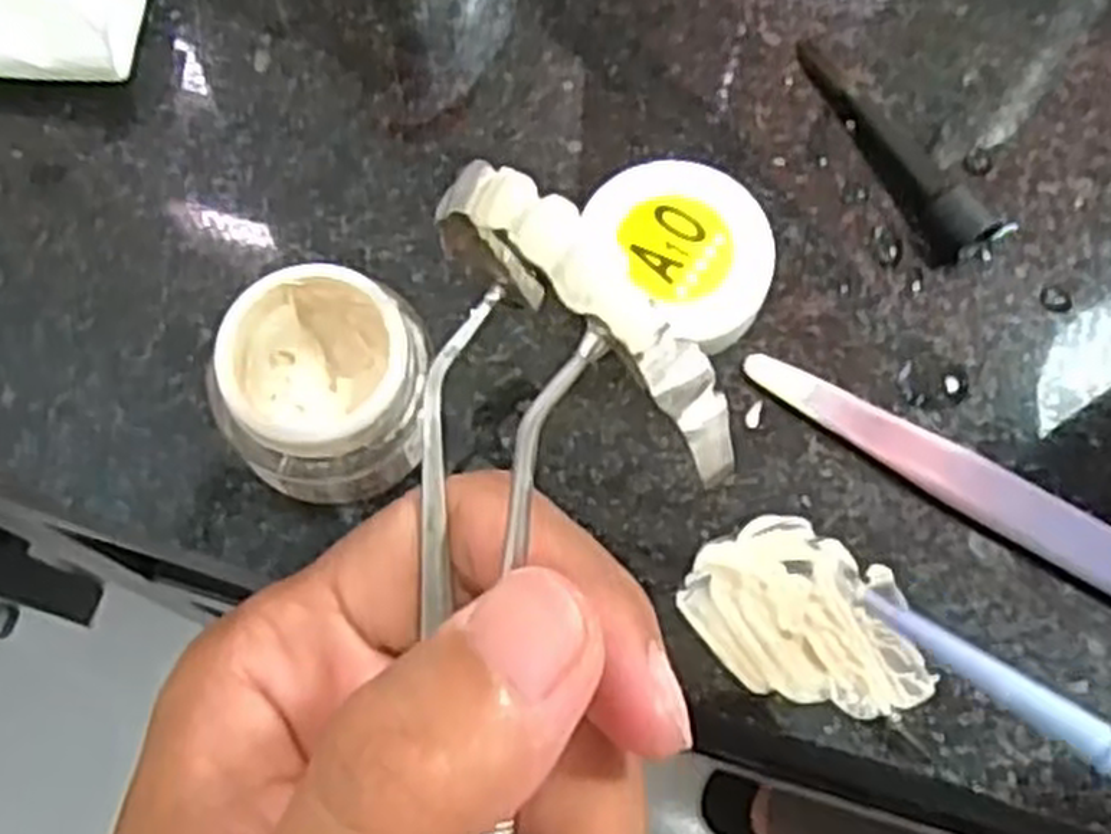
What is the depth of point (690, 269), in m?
0.177
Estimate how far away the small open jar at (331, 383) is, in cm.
16.7
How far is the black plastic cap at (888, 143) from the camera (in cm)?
19.1
